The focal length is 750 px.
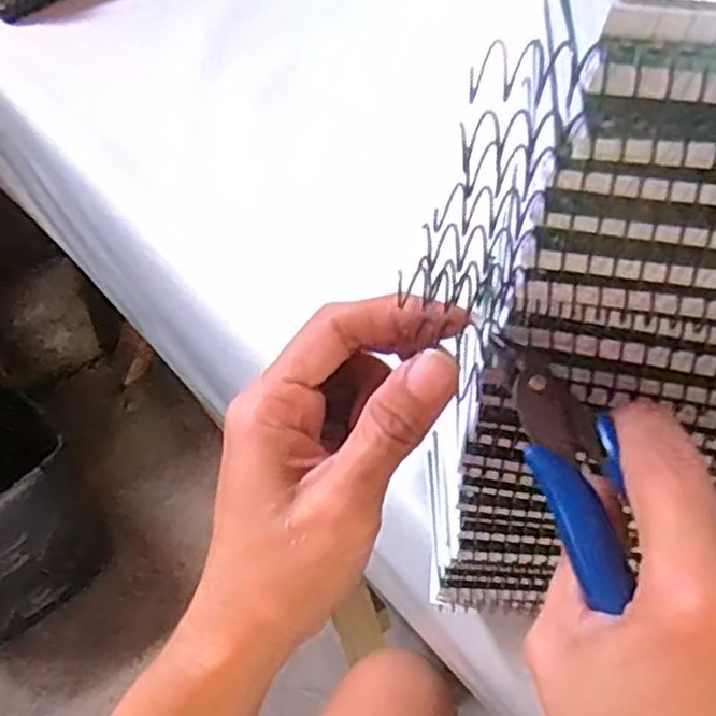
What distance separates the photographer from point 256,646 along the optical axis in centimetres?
23.0

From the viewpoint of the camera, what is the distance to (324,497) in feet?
0.724

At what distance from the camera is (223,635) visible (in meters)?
0.228

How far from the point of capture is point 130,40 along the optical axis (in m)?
0.656

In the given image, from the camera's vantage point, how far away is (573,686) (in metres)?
0.192

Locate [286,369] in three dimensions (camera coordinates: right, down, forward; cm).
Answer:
(-2.4, 0.5, 23.3)

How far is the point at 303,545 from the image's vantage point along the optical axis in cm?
22.0

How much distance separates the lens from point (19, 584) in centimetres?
98.3

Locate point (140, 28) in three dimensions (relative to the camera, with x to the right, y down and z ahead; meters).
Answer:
(-0.193, -0.280, 0.666)

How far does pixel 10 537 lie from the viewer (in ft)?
2.972

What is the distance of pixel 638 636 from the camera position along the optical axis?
179mm
